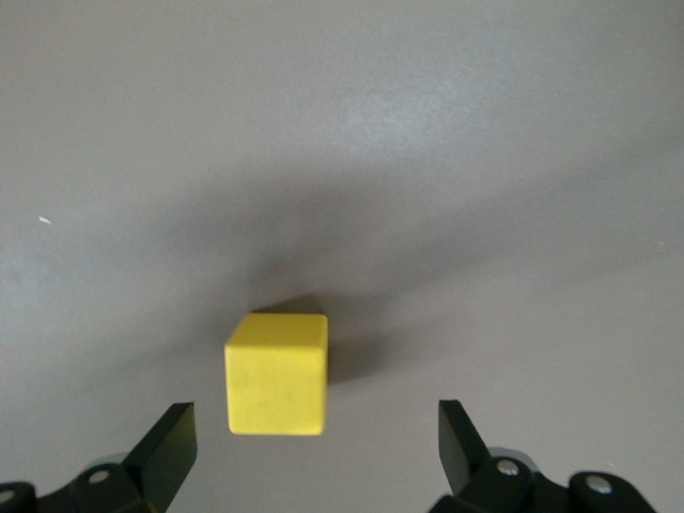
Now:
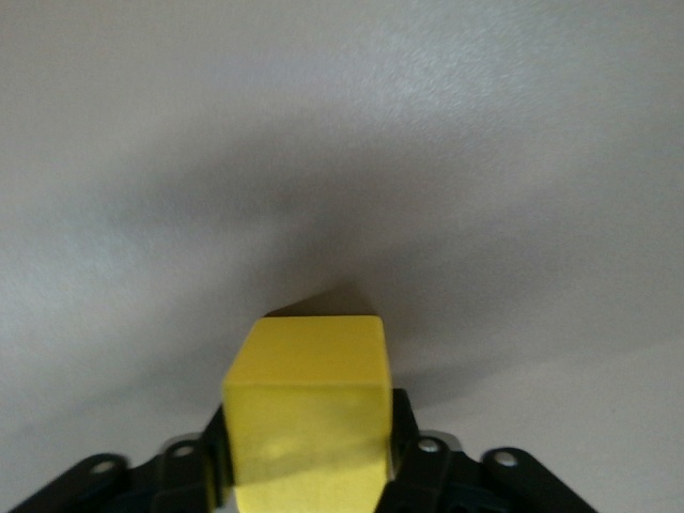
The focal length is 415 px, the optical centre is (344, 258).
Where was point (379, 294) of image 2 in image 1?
[340, 299]
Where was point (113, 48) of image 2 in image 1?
[183, 138]
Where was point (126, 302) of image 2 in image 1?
[171, 297]
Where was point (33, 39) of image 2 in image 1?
[134, 129]
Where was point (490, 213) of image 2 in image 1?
[411, 251]
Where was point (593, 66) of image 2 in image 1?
[471, 169]
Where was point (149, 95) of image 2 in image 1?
[202, 167]
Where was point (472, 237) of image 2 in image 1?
[400, 266]
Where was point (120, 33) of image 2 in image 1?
[188, 129]
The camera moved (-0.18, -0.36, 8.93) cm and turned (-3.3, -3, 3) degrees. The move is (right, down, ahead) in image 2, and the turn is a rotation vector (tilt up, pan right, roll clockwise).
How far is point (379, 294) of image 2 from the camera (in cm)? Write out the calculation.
Match in image 1: (340, 299)
Lens distortion: small
With the camera's turn undone = (340, 299) rotated by (3.3, 3, -3) degrees = (363, 275)
Shift in y = 275 − 294 = -19 px
Pixels from centre = 275 − 258 = 17 px
Depth = (focal length × move down − pixels from centre × move ahead) ÷ shift = (415 × (-0.36) − 17 × 8.93) ÷ (-19) = (-149.4 − 151.81) ÷ (-19) = -301.21 ÷ (-19) = 15.9 cm
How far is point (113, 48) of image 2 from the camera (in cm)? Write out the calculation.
Match in image 1: (183, 138)
Lens distortion: small
With the camera's turn undone = (183, 138) rotated by (3.3, 3, -3) degrees = (198, 122)
Shift in x = 198 − 113 = 85 px
Pixels from centre = 198 − 344 = -146 px
Depth = (focal length × move right − pixels from centre × move ahead) ÷ shift = (415 × (-0.18) − (-146) × 8.93) ÷ 85 = (-74.7 − (-1303.78)) ÷ 85 = 1229.08 ÷ 85 = 14.5 cm
